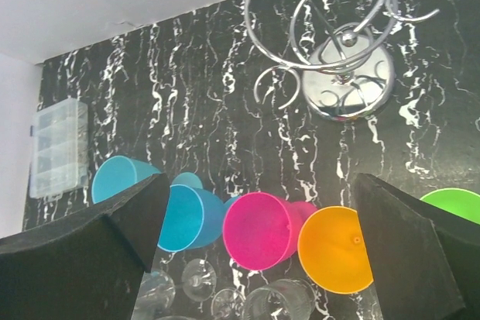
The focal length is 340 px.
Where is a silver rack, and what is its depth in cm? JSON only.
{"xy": [345, 84], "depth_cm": 51.5}
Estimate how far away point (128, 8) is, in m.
0.702
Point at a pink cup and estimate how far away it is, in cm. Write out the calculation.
Pixel: (263, 221)
Edge pixels: (243, 266), (278, 197)
Size in pixels = sqrt((278 - 243)^2 + (266 - 197)^2) = 77 px
Physical size: about 8.5 cm
Depth = focal length * physical size / size in pixels = 340 * 8.5 / 77 = 37.5 cm
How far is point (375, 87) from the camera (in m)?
0.494
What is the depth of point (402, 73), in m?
0.501
